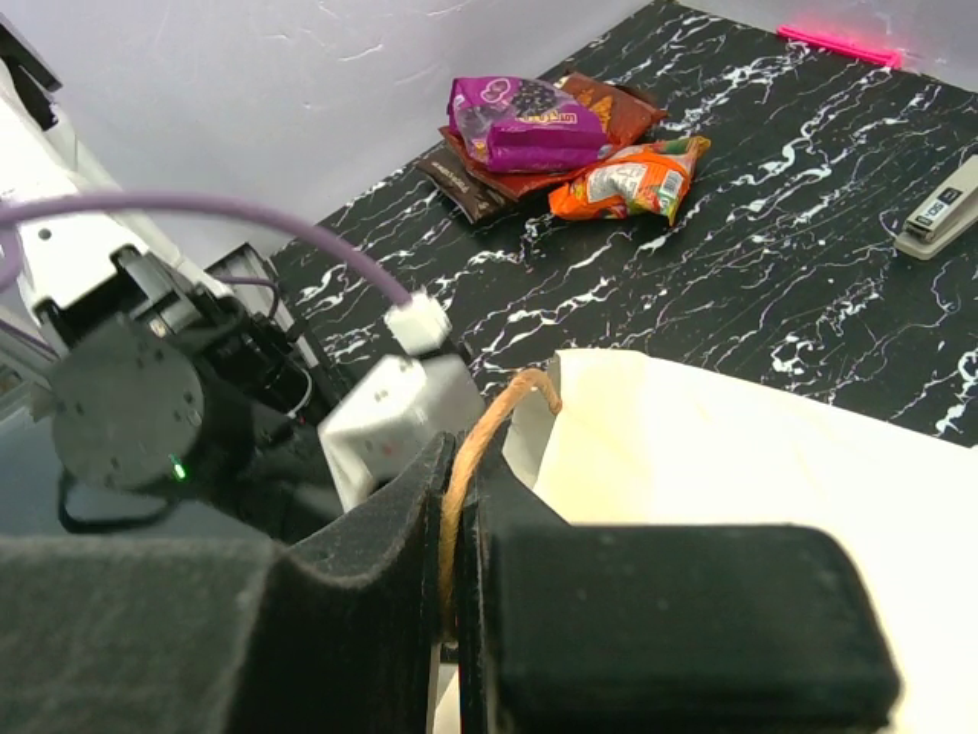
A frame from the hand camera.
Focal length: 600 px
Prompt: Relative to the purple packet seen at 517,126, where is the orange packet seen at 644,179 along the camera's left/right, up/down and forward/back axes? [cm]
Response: 12.8 centimetres to the right, 6.9 centimetres down and 3.4 centimetres back.

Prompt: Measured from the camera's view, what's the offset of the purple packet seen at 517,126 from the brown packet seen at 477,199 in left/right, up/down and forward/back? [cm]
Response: 4.4 centimetres to the right, 6.4 centimetres up and 5.4 centimetres back.

